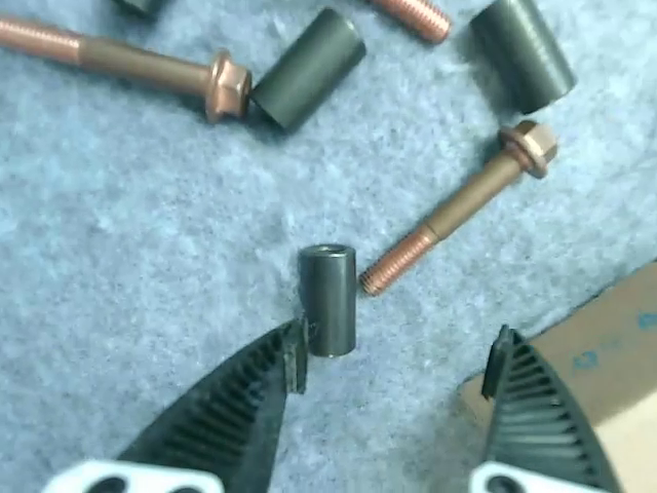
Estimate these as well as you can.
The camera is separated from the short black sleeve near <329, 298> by 15cm.
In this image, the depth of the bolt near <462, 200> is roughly 15cm.
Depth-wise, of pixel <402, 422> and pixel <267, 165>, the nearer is pixel <267, 165>.
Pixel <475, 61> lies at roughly 15cm from the camera.
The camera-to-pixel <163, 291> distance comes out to 15cm.
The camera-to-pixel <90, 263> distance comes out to 15cm.
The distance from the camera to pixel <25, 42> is 13cm.
